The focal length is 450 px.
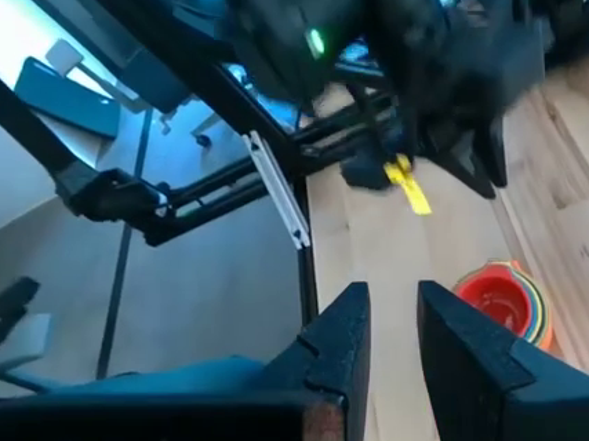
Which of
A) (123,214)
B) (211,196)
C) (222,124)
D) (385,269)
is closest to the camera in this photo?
(385,269)

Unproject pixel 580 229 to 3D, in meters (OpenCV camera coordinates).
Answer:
(0.262, 0.008, 0.381)

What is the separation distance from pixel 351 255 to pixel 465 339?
17.57 inches

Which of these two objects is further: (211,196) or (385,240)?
(211,196)

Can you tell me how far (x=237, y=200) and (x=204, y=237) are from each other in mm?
1405

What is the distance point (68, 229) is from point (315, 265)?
102.04 inches

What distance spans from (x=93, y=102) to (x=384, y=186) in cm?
316.7

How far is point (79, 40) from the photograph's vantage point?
179.9 centimetres

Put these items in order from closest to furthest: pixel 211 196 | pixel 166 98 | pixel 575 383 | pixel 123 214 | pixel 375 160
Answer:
pixel 575 383, pixel 375 160, pixel 123 214, pixel 211 196, pixel 166 98

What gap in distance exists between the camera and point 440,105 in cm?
28.6

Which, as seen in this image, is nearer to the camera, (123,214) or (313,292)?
(313,292)

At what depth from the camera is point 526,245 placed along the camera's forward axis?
1.320 ft

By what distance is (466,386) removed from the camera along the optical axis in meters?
0.070

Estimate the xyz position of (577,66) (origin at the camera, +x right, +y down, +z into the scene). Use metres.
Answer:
(0.313, -0.171, 0.458)

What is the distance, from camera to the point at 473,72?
247mm

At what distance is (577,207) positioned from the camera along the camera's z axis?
39.0 cm

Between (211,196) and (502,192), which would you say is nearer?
(502,192)

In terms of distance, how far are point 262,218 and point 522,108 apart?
1457 mm

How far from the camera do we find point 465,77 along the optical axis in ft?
0.834

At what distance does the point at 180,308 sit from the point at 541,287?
1687 mm

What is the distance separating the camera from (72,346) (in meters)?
2.181

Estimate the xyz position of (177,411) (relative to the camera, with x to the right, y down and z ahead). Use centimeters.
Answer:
(-0.9, 1.5, 3.6)

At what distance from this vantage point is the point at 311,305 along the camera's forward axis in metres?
0.515
